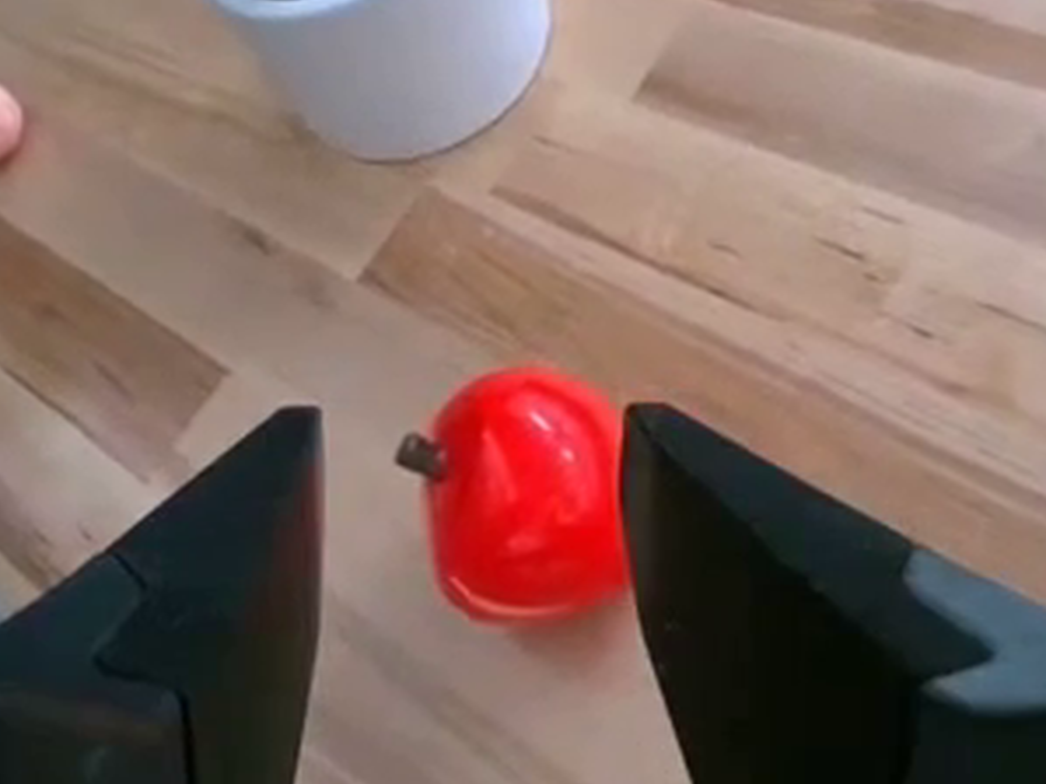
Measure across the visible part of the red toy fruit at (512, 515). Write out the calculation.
True size ~ 5.5 cm
Edges: (508, 372), (515, 621)
Size in pixels = sqrt((515 - 508)**2 + (621 - 372)**2) = 249 px
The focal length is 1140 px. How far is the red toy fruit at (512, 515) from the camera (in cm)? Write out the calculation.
Depth = focal length * true size / size in pixels = 1140 * 5.5 / 249 = 25.2 cm
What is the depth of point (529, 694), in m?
0.276
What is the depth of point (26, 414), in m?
0.385
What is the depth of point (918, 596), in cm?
6.7
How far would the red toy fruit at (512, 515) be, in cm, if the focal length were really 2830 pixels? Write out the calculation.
Depth = focal length * true size / size in pixels = 2830 * 5.5 / 249 = 62.5 cm
